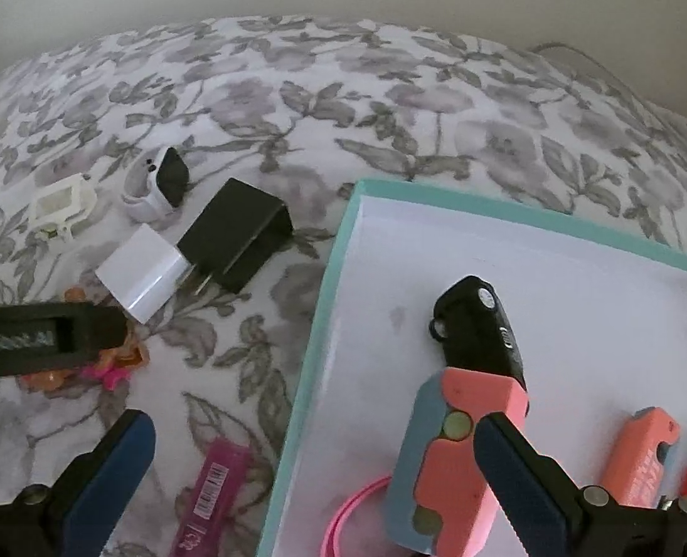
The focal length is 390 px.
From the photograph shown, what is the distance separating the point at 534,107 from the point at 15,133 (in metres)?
0.572

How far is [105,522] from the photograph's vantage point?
2.45 inches

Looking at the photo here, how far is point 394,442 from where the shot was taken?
0.162m

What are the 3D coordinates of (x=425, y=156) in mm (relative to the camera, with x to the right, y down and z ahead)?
(56, -83, 251)

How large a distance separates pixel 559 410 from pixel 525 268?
8.1 cm

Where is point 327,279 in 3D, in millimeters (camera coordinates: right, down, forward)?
(-7, 1, 172)

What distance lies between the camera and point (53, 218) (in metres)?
0.211

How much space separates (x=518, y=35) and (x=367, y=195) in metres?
0.351

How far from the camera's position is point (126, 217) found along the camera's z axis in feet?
0.776

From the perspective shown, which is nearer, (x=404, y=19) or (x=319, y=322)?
(x=319, y=322)

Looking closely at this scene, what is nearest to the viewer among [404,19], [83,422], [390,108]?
[83,422]

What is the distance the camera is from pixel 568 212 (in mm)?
230

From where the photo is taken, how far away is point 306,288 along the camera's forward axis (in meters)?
0.205

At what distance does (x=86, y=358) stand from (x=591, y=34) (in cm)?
54.1

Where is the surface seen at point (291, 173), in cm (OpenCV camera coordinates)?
(-3.3, -6.9, 24.6)

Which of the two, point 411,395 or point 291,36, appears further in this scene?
point 291,36

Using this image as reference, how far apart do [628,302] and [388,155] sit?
0.606ft

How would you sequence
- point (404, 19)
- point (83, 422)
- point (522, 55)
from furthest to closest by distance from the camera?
point (404, 19) → point (522, 55) → point (83, 422)

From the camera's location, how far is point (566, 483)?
0.067 meters

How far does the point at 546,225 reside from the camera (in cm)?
19.8

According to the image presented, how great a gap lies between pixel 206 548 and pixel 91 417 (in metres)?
0.097

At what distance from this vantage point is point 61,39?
462 mm

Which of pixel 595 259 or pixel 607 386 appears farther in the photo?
pixel 595 259
